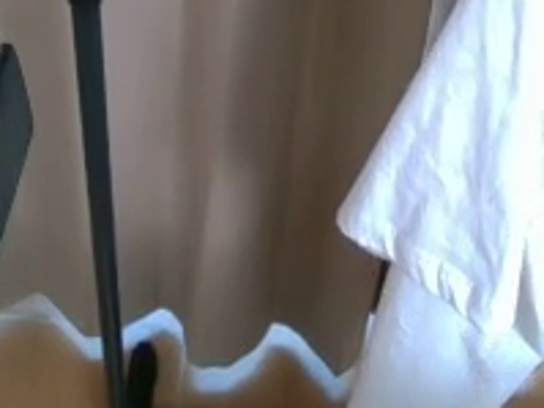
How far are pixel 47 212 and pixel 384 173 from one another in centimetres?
79.8

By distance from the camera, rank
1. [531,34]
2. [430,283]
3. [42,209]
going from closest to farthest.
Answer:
1. [531,34]
2. [430,283]
3. [42,209]

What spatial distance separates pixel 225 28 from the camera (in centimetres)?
93.2

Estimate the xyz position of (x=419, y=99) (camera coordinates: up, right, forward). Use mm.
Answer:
(58, 83, 493)

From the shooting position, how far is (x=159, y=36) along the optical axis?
3.263 ft

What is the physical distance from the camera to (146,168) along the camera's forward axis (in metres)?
1.159

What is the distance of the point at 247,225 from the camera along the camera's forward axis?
1.179 meters

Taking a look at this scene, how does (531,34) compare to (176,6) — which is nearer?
(531,34)

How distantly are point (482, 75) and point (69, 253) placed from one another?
0.945m

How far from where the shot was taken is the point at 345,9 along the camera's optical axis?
95.4 cm

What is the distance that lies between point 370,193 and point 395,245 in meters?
0.036

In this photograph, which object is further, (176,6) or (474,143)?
(176,6)

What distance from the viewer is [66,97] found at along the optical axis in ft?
3.547

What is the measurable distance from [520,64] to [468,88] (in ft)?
0.097

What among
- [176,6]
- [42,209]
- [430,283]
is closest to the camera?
[430,283]

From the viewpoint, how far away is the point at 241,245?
47.55 inches

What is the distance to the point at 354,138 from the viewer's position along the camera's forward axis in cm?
107.2

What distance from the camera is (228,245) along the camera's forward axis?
1.189 m

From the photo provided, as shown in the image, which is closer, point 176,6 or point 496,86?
point 496,86

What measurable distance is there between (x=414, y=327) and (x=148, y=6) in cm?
47.2

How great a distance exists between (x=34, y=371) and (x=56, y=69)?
54.5 cm

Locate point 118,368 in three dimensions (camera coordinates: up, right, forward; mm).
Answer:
(-190, -178, 1082)

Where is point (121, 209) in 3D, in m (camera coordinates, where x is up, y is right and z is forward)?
(-0.005, -0.199, 1.210)
